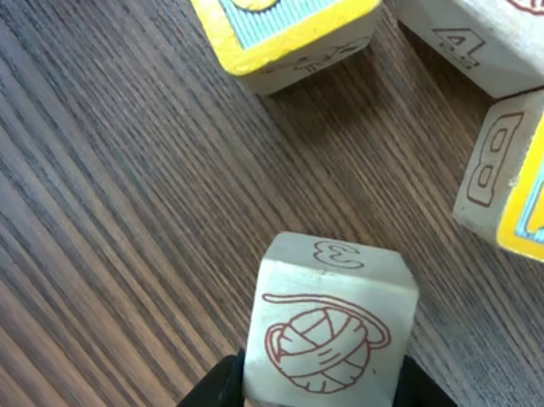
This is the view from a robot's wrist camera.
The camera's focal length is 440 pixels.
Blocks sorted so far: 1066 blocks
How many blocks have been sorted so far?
1066 blocks
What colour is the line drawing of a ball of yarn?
Reddish brown
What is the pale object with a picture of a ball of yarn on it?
It is a toy alphabet block.
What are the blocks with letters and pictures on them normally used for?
Children's play and learning letters
What's the distance between the gripper's fingertips and the cream block near (329, 328)?
0.7 inches
